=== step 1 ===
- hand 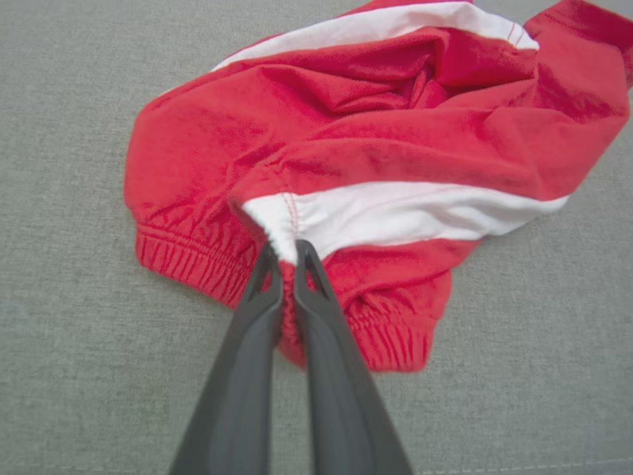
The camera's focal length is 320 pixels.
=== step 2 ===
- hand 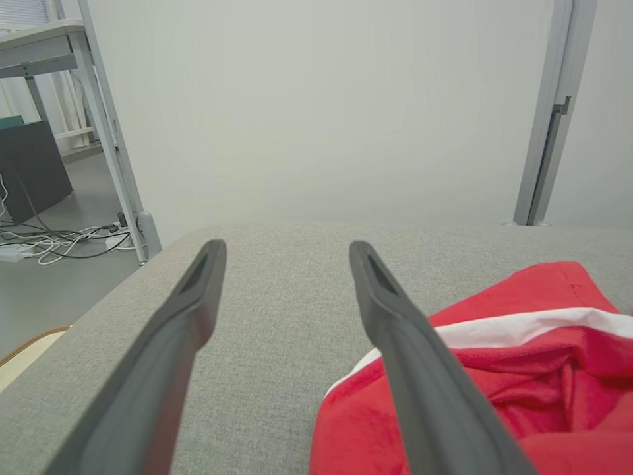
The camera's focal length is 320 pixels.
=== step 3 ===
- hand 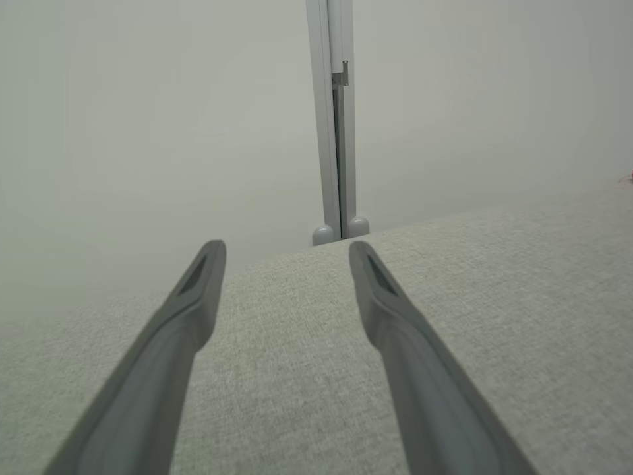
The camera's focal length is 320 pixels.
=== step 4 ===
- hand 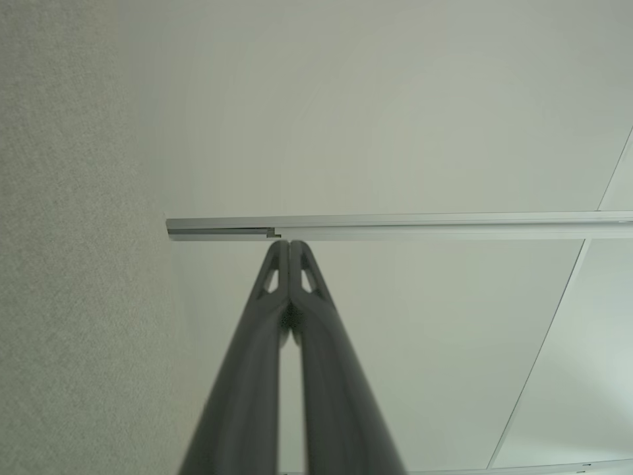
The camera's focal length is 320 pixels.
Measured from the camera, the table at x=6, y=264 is 6.5 in away.
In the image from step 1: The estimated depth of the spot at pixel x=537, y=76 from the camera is 7.0 in.
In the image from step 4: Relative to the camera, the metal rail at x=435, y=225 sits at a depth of 30.4 in.
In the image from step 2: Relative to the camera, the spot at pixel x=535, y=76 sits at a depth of 24.1 in.
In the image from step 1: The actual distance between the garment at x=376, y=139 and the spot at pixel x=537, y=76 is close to 4.8 in.
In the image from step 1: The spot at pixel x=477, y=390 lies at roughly 5.9 in from the camera.
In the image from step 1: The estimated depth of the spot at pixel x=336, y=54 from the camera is 7.0 in.
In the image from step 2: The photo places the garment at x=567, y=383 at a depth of 8.0 in.
